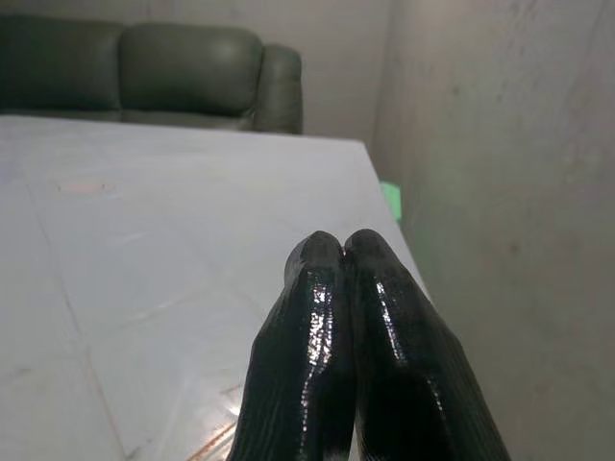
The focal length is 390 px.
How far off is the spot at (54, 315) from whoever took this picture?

Close to 256 mm.

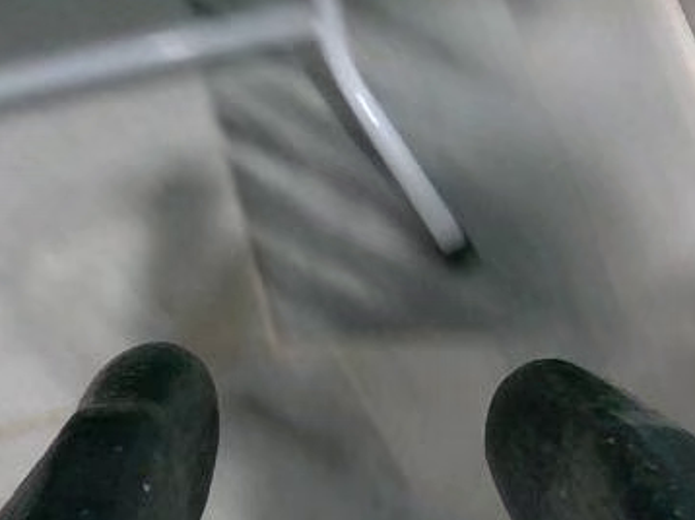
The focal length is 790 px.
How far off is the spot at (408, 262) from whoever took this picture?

Close to 745 mm.

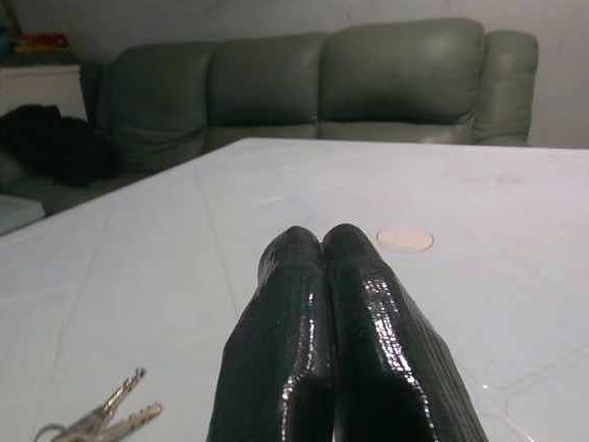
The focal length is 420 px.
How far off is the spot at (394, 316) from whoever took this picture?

Close to 65 mm.

